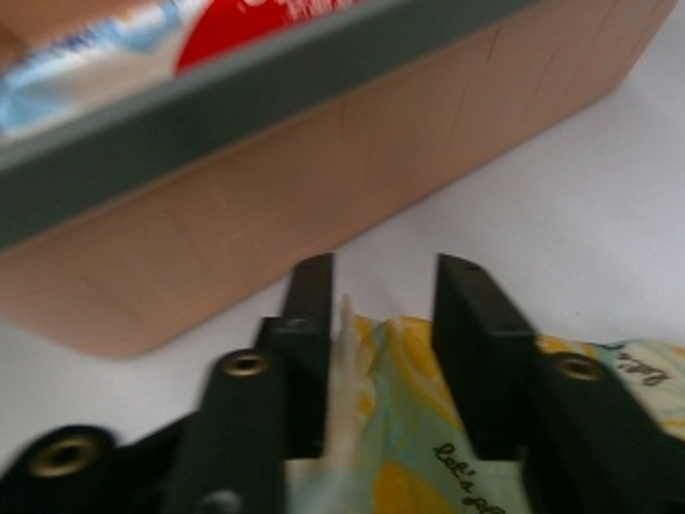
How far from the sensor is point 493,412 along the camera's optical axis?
71mm

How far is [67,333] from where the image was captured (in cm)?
11.9

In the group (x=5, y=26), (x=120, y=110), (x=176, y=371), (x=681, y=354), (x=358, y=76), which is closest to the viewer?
(x=120, y=110)

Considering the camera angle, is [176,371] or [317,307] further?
[176,371]

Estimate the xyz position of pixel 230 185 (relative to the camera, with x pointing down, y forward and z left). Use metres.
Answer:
(-0.016, 0.105, 0.025)

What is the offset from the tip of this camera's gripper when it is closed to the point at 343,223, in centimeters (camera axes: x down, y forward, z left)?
(-1.7, 3.7, 0.7)

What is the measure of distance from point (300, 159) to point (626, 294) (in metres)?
0.114

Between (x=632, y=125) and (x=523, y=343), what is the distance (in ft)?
0.526

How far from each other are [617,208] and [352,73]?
0.410 feet

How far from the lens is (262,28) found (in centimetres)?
16.5

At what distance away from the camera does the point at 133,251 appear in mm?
103

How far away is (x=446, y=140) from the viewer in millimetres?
144

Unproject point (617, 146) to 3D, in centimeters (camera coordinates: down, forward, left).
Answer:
(-4.3, 18.1, -10.7)

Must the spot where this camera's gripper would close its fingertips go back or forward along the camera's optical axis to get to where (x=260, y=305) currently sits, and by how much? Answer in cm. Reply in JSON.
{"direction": "forward", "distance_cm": 4.2}

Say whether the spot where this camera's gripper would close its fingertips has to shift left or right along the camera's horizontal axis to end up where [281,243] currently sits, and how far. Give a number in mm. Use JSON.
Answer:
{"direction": "left", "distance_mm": 26}

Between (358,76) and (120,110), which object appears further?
(358,76)

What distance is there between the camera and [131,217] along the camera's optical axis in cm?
9.5

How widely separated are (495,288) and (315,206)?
62mm

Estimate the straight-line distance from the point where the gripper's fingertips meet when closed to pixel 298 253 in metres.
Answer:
0.044

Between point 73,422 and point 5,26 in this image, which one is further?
point 5,26

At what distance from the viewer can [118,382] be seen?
0.144 m

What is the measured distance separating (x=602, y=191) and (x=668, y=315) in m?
0.050

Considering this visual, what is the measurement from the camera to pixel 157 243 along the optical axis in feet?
0.346

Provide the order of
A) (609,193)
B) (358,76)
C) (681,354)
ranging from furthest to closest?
(609,193)
(681,354)
(358,76)

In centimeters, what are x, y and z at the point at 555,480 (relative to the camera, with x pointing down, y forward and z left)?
(2.9, 6.1, -2.8)

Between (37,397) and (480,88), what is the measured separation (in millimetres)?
162

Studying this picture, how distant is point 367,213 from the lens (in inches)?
6.04
